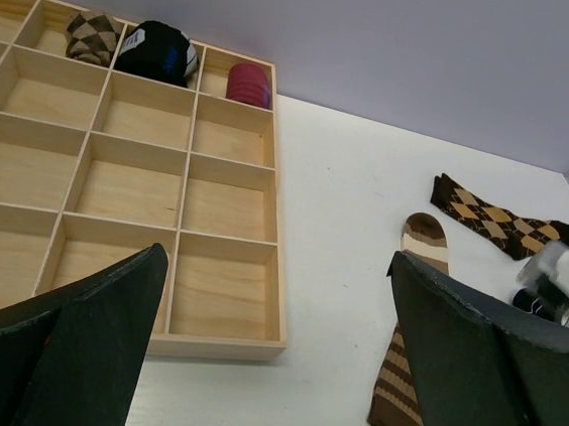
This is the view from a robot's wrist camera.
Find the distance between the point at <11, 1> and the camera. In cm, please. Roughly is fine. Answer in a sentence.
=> That's 53 cm.
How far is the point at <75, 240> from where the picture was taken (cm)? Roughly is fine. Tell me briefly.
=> Approximately 41 cm.
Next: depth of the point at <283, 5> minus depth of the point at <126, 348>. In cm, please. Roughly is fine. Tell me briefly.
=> About 43 cm.
